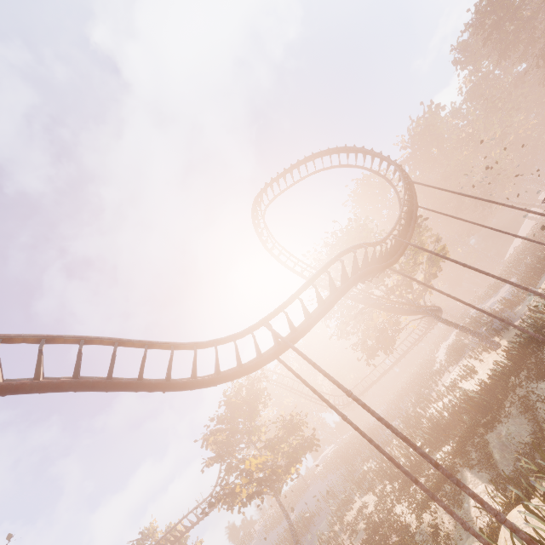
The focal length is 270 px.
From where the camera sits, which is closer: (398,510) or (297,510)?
(398,510)

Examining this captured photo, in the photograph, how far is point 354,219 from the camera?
34.2m

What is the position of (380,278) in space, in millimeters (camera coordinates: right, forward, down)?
(9784, 24750, 580)

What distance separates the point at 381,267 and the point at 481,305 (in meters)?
43.8

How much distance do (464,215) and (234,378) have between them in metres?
67.5

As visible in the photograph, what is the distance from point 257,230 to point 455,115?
285 ft

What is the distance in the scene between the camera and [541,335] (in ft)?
46.9

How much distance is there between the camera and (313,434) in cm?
2547

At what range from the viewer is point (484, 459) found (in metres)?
13.3

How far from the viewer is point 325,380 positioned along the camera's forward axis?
7725 centimetres

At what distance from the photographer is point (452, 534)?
11930 mm

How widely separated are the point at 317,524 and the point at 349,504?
5.84 meters

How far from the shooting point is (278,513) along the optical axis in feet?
146

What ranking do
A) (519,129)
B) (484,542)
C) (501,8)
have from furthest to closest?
1. (519,129)
2. (501,8)
3. (484,542)

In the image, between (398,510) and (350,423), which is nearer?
(350,423)

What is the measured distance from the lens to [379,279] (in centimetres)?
2481

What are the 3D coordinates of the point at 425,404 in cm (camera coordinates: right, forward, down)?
(1568, 2795, 1358)

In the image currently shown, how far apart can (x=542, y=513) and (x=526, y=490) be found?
3.12 metres

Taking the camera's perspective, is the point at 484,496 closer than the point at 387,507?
Yes

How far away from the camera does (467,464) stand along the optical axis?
44.8 ft

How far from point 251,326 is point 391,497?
20027mm

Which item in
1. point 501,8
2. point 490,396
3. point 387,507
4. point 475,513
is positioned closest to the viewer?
point 475,513

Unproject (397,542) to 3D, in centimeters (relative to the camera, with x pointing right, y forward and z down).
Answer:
(640, 1398, 1382)
